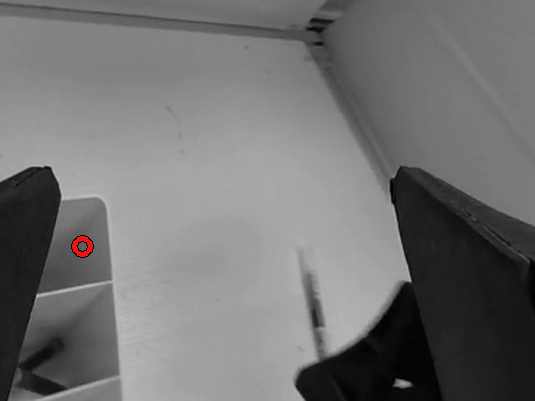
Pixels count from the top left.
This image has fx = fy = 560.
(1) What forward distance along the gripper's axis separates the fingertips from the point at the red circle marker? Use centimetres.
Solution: Approx. 8.1 centimetres.
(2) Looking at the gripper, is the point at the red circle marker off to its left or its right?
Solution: Left.
